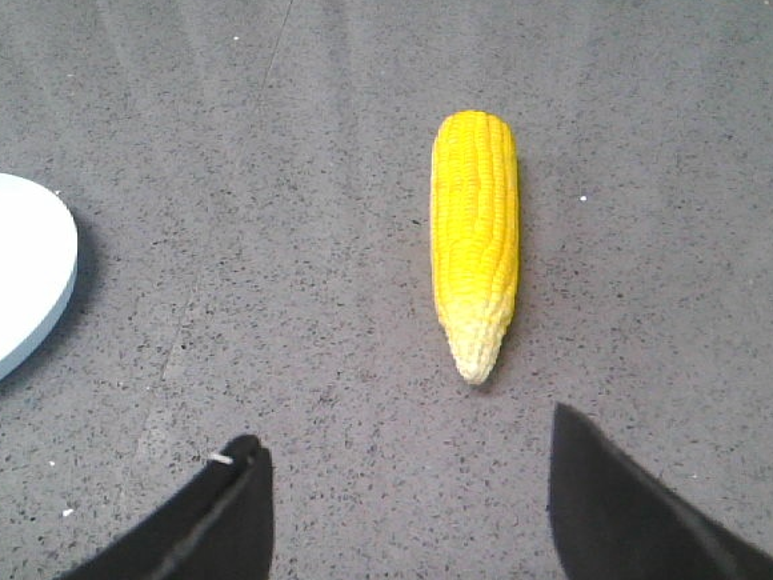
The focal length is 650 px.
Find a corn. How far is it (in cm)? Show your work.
Pixel: (473, 183)
Edge pixels: (432, 247), (517, 247)
Size in the image = 517 - 432 = 85 px
True size: about 4.4 cm
Distance = focal length * true size / size in the image = 650 * 4.4 / 85 = 33.6 cm
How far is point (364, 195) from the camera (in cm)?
41.8
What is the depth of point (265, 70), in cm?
51.6
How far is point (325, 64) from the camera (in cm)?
52.1
